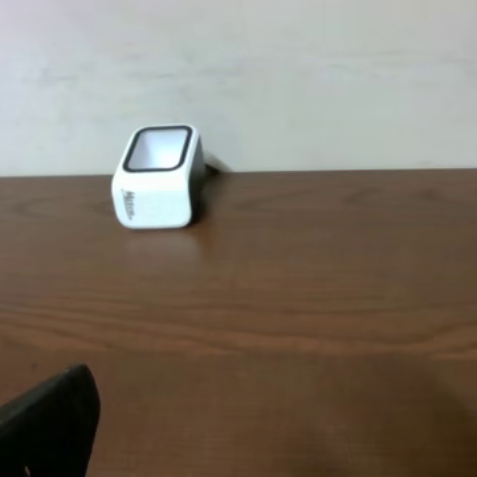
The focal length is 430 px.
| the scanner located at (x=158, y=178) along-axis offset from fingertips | 14.7 in |
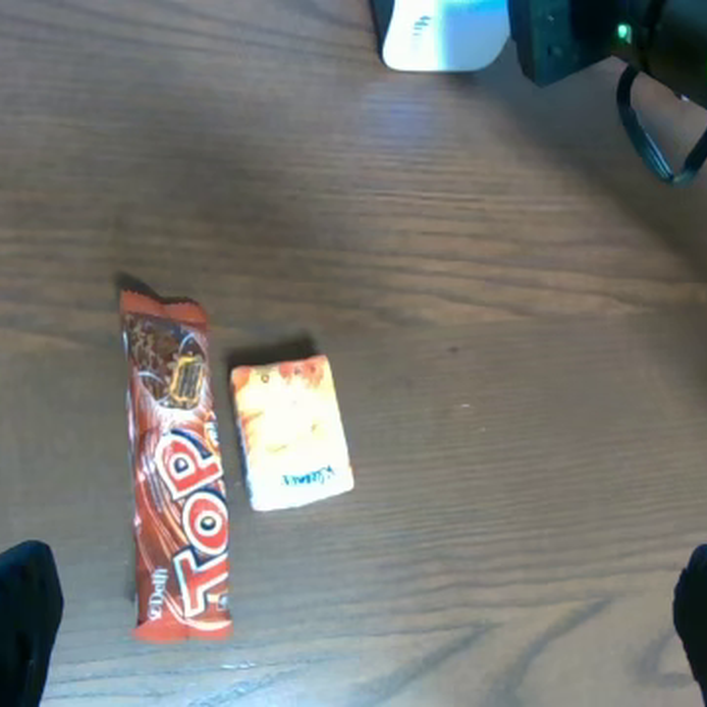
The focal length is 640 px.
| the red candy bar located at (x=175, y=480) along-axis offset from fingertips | 7.5 in |
